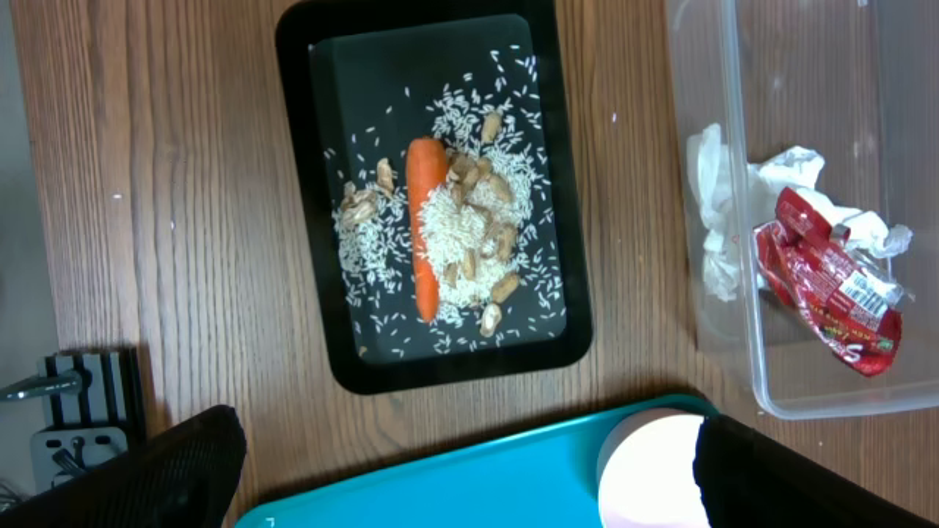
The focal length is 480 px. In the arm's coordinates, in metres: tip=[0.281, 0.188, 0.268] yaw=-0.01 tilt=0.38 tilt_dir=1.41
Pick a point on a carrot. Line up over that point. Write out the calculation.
Carrot: at (429, 167)
Where the gripper would land: (449, 282)
Error right in the image ≈ -0.015 m
Error up in the image ≈ 0.081 m
Image right, in the arm's axes = (cos(yaw), sin(yaw)) = (cos(-0.01), sin(-0.01)) = (1.000, -0.010)
Image up, in the arm's axes = (-sin(yaw), cos(yaw)) = (0.010, 1.000)
Move = error right * image right + error up * image up = -0.015 * (1.000, -0.010) + 0.081 * (0.010, 1.000) = (-0.014, 0.081) m
New position = tip + move = (0.281, 0.188) + (-0.014, 0.081) = (0.267, 0.269) m
Distance to move = sqrt((-0.014)^2 + 0.081^2) = 0.082 m
Lined up to begin with (within 0.02 m)? 0.082 >= 0.02, so no
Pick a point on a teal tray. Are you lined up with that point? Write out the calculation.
Teal tray: at (517, 481)
Where the gripper would land: (449, 282)
Error right in the image ≈ 0.056 m
Error up in the image ≈ -0.162 m
Image right, in the arm's axes = (cos(yaw), sin(yaw)) = (cos(-0.01), sin(-0.01)) = (1.000, -0.010)
Image up, in the arm's axes = (-sin(yaw), cos(yaw)) = (0.010, 1.000)
Move = error right * image right + error up * image up = 0.056 * (1.000, -0.010) + (-0.162) * (0.010, 1.000) = (0.054, -0.163) m
New position = tip + move = (0.281, 0.188) + (0.054, -0.163) = (0.335, 0.025) m
Distance to move = sqrt(0.054^2 + (-0.163)^2) = 0.172 m
Lined up (within 0.02 m)? 0.172 >= 0.02, so no
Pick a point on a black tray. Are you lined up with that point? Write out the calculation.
Black tray: at (314, 22)
Where the gripper would land: (449, 282)
Error right in the image ≈ -0.099 m
Error up in the image ≈ 0.187 m
Image right, in the arm's axes = (cos(yaw), sin(yaw)) = (cos(-0.01), sin(-0.01)) = (1.000, -0.010)
Image up, in the arm's axes = (-sin(yaw), cos(yaw)) = (0.010, 1.000)
Move = error right * image right + error up * image up = -0.099 * (1.000, -0.010) + 0.187 * (0.010, 1.000) = (-0.097, 0.188) m
New position = tip + move = (0.281, 0.188) + (-0.097, 0.188) = (0.184, 0.376) m
Distance to move = sqrt((-0.097)^2 + 0.188^2) = 0.212 m
Lined up (within 0.02 m)? 0.212 >= 0.02, so no
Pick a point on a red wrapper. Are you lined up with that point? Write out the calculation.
Red wrapper: at (819, 280)
Where the gripper would land: (449, 282)
Error right in the image ≈ 0.236 m
Error up in the image ≈ 0.009 m
Image right, in the arm's axes = (cos(yaw), sin(yaw)) = (cos(-0.01), sin(-0.01)) = (1.000, -0.010)
Image up, in the arm's axes = (-sin(yaw), cos(yaw)) = (0.010, 1.000)
Move = error right * image right + error up * image up = 0.236 * (1.000, -0.010) + 0.009 * (0.010, 1.000) = (0.236, 0.007) m
New position = tip + move = (0.281, 0.188) + (0.236, 0.007) = (0.517, 0.195) m
Distance to move = sqrt(0.236^2 + 0.007^2) = 0.236 m
Lined up (within 0.02 m)? 0.236 >= 0.02, so no
